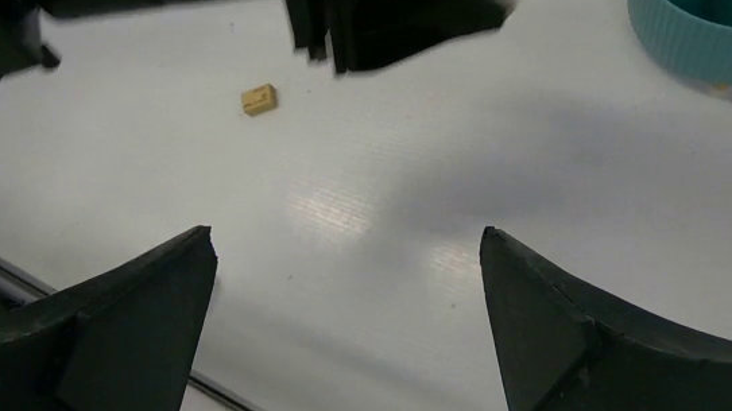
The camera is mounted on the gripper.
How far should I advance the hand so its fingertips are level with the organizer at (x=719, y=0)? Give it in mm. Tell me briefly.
235 millimeters or so.
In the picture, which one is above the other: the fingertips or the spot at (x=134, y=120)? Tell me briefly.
The spot at (x=134, y=120) appears above the fingertips in the picture.
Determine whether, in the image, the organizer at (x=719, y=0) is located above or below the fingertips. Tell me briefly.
The organizer at (x=719, y=0) appears above the fingertips in the image.
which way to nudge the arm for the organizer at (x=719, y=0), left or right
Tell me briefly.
From what I can see, right.
